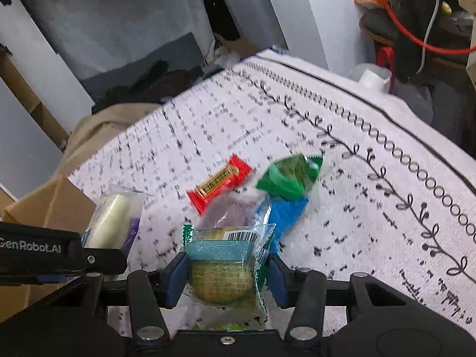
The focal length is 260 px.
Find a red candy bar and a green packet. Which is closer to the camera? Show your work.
Red candy bar: pixel (220, 183), depth ≈ 25.8 cm
Green packet: pixel (290, 176), depth ≈ 20.6 cm
Depths: 20.6 < 25.8
Closer: green packet
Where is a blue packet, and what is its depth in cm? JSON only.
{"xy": [281, 215], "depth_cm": 20.1}
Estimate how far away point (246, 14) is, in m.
1.166
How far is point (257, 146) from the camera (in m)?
0.296
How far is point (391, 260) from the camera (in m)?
0.158
